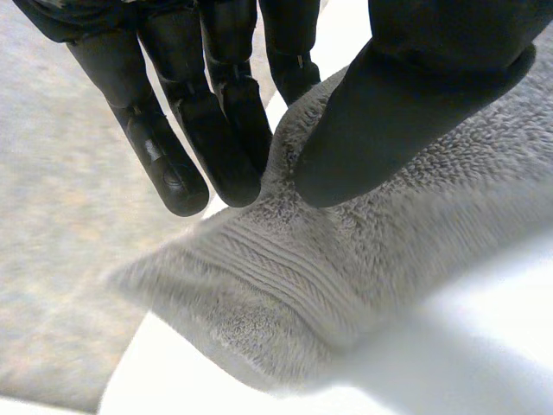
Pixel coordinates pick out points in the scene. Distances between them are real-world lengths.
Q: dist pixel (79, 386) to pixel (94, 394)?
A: 30 mm
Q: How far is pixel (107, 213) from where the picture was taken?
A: 539 mm
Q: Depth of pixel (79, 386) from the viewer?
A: 541 mm
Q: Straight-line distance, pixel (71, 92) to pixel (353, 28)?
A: 454 mm
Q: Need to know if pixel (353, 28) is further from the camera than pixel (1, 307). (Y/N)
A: Y
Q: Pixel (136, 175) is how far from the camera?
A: 556 mm
